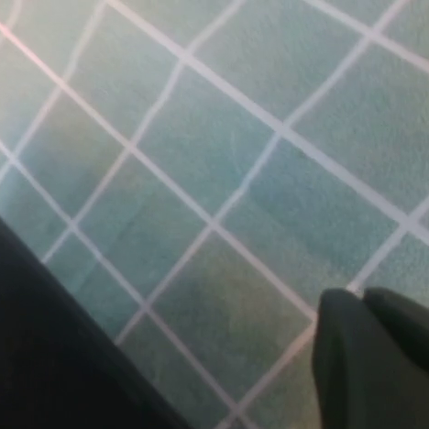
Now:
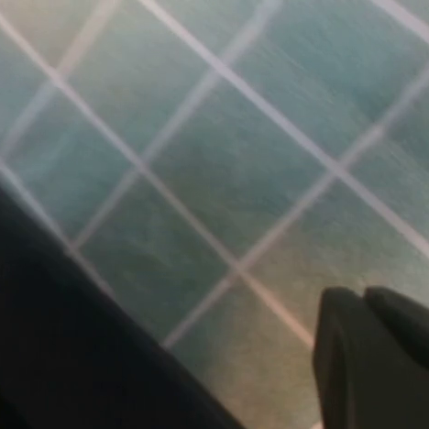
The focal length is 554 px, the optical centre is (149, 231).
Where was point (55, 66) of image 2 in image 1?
[74, 216]
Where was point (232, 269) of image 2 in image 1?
[231, 411]
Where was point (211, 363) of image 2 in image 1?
out of view
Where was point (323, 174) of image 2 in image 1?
[307, 325]
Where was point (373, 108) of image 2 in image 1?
[349, 267]
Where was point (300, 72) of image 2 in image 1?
[284, 233]
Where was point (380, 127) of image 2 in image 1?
[356, 285]
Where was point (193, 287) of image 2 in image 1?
[194, 425]
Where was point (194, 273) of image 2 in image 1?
[195, 412]
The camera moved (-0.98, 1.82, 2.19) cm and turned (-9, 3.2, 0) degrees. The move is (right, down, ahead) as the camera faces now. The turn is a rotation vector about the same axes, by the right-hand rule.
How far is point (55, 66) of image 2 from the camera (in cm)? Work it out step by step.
In image 1: (74, 216)
Lens distortion: small
Corrected for the turn = (74, 216) rotated by (9, -3.2, 0) degrees = (41, 127)
Shift in y = 127 - 66 = 61 px
Pixels from centre = 127 - 231 = -104 px
Depth = (focal length · move down - pixels from centre · move ahead) / shift = (554 · 1.82 - (-104) · 2.19) / 61 = (1008.28 - (-227.76)) / 61 = 1236.04 / 61 = 20.3 cm
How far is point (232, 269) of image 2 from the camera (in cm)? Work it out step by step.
In image 1: (231, 411)
Lens distortion: small
Corrected for the turn = (231, 411) rotated by (9, -3.2, 0) degrees = (197, 318)
Shift in y = 318 - 269 = 49 px
Pixels from centre = 318 - 231 = 87 px
Depth = (focal length · move down - pixels from centre · move ahead) / shift = (554 · 1.82 - 87 · 2.19) / 49 = (1008.28 - 190.53) / 49 = 817.75 / 49 = 16.7 cm
